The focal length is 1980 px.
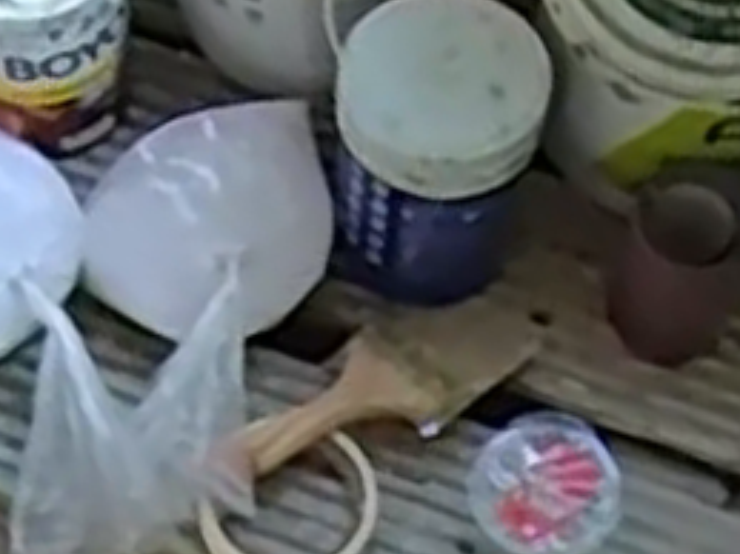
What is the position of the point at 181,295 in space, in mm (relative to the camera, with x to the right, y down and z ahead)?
(-101, 10, 1059)

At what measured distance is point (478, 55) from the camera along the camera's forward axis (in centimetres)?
103.4

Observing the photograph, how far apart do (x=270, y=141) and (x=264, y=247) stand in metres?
0.084

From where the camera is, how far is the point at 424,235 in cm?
109.4

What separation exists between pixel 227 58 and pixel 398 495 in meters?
0.291

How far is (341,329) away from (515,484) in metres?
0.169

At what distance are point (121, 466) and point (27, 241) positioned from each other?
0.132 meters

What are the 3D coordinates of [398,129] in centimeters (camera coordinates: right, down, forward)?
(1.5, -7.6, 102.6)

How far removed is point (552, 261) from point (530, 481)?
0.200 meters

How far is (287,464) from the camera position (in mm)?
1085

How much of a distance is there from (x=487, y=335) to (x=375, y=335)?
0.070m

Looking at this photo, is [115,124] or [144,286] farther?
[115,124]

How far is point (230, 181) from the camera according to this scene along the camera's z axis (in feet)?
3.554

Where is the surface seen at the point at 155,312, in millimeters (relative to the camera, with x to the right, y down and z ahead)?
(-116, 19, 1069)

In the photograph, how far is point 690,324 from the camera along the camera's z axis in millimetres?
1155

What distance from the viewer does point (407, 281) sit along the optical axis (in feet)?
3.691

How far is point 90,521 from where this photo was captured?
105.3cm

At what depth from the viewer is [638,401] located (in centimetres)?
115.2

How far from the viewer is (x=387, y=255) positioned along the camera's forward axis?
1.111 meters
